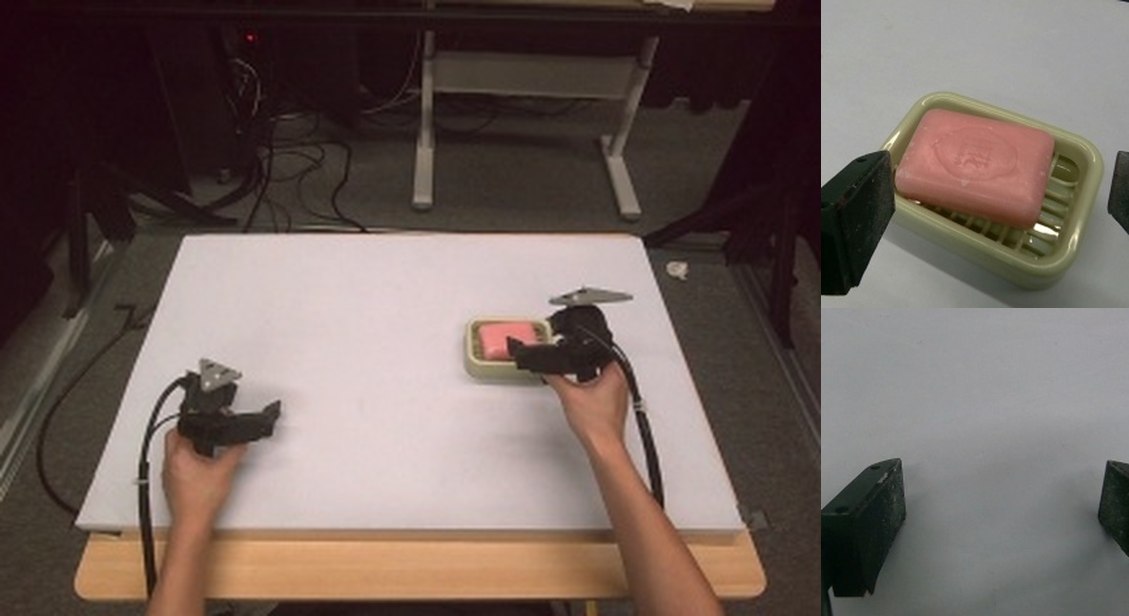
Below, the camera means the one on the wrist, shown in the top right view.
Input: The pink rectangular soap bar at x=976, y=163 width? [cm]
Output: 7.5 centimeters
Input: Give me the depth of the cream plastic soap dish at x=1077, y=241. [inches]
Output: 5.3 inches
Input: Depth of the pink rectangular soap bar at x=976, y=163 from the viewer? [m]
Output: 0.146 meters
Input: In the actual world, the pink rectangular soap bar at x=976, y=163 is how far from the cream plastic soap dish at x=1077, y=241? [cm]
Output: 6.2 centimeters
